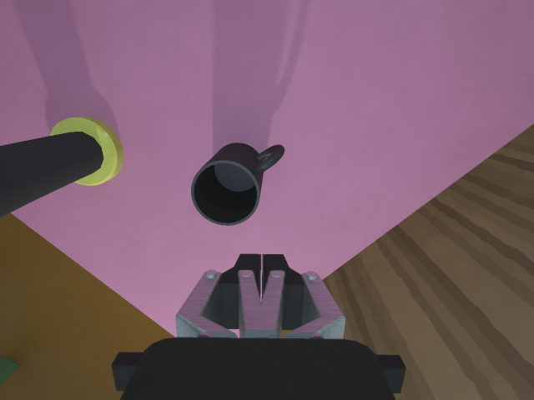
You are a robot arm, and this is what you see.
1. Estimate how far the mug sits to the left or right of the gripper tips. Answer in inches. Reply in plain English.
Laterally, the mug lies away from the gripper tips by 1.7 inches to the left.
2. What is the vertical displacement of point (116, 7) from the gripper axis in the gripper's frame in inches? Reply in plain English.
The gripper's vertical error to point (116, 7), expressed in its own frame, is 7.5 inches up.
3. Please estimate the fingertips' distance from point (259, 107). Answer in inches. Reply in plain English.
The separation between the fingertips and point (259, 107) measures 10.6 inches.
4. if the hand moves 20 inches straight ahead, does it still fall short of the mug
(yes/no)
No
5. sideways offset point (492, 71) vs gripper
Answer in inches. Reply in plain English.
The arm's lateral step to align the jaws with point (492, 71) is 10.9 inches to the right.
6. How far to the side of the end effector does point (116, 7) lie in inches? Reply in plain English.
Compared with the fingertips, point (116, 7) sits off to the side by 6.7 inches to the left.
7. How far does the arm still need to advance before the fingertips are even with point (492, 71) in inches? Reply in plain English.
Moving straight along its axis, the tool tip reaches the level of point (492, 71) after 9.7 inches.
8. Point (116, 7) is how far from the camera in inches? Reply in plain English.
Point (116, 7) has a depth from the camera of 13.2 inches.
